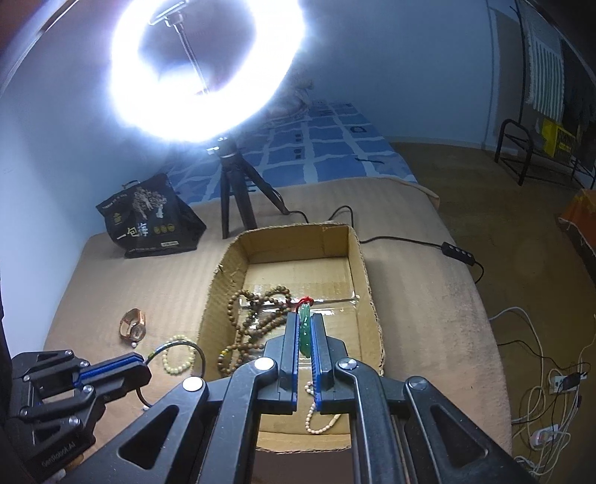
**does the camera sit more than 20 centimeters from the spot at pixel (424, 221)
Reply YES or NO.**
YES

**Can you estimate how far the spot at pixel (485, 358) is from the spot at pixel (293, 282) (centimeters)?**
roughly 28.8 centimeters

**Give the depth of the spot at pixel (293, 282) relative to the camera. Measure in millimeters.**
319 millimeters or so.

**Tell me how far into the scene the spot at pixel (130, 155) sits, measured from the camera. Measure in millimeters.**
Close to 712 millimeters.

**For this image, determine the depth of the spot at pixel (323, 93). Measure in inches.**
It's about 47.7 inches away.

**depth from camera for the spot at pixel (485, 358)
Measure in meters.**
Around 0.197 meters.

